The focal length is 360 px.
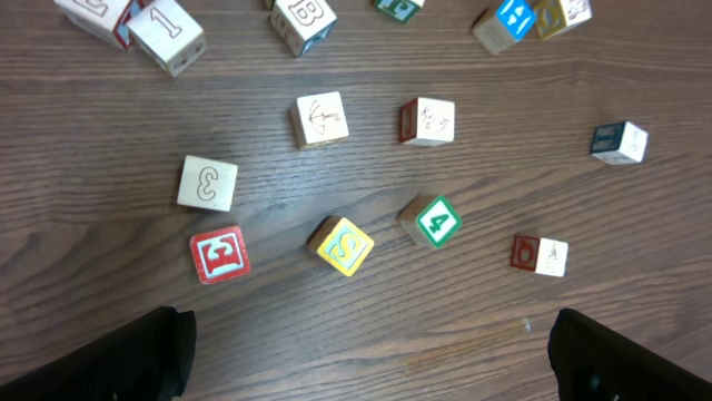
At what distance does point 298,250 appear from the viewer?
0.264 meters

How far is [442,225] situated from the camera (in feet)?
0.876

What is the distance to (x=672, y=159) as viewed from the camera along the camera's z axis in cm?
39.1

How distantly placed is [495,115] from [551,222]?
0.377 feet

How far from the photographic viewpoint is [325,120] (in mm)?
239

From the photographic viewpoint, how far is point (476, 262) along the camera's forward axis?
312 mm

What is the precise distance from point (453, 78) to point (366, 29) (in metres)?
0.083

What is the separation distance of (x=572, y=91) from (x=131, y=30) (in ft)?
1.198

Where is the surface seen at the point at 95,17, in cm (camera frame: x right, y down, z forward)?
(-14.5, -10.1, 19.7)

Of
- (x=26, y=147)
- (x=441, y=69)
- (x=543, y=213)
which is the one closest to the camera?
(x=26, y=147)

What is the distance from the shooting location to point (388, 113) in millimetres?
286

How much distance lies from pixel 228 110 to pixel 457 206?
0.195m

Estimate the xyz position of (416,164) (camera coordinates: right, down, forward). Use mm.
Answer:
(48, -30, 294)

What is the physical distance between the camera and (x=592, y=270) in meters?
0.355

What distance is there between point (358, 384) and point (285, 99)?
0.223 m

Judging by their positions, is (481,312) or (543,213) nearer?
(481,312)

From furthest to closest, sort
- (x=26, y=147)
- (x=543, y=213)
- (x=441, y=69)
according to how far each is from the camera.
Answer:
(x=543, y=213) → (x=441, y=69) → (x=26, y=147)

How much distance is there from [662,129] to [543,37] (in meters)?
0.184

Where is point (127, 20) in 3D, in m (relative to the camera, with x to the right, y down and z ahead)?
(-0.136, -0.106, 0.211)

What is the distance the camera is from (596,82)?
0.356 metres

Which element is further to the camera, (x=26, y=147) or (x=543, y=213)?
(x=543, y=213)

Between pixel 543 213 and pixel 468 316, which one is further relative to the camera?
pixel 543 213

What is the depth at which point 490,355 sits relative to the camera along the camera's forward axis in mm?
318
